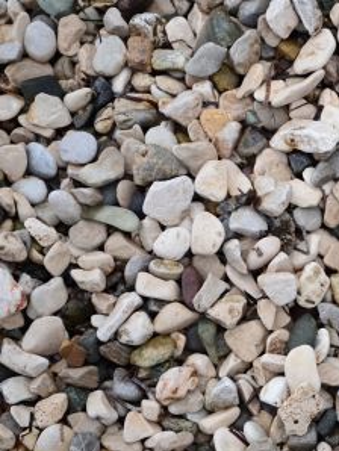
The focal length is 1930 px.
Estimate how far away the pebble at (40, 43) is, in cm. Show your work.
Opposite edges: (40, 19), (40, 62)
True size ≈ 2.5 cm
Size in pixels = 62 - 19 = 43 px
Depth = focal length × true size / size in pixels = 1930 × 2.5 / 43 = 112.2 cm
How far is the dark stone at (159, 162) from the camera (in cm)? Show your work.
Opposite edges: (131, 171), (187, 171)
True size ≈ 3.1 cm
Size in pixels = 187 - 131 = 56 px
Depth = focal length × true size / size in pixels = 1930 × 3.1 / 56 = 106.8 cm
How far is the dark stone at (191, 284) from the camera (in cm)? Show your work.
Opposite edges: (195, 268), (183, 303)
True size ≈ 2.0 cm
Size in pixels = √((195 - 183)² + (303 - 268)²) = 37 px
Depth = focal length × true size / size in pixels = 1930 × 2.0 / 37 = 104.3 cm
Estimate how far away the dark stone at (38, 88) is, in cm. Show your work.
Opposite edges: (19, 90), (61, 85)
True size ≈ 2.4 cm
Size in pixels = √((61 - 19)² + (90 - 85)²) = 42 px
Depth = focal length × true size / size in pixels = 1930 × 2.4 / 42 = 110.3 cm
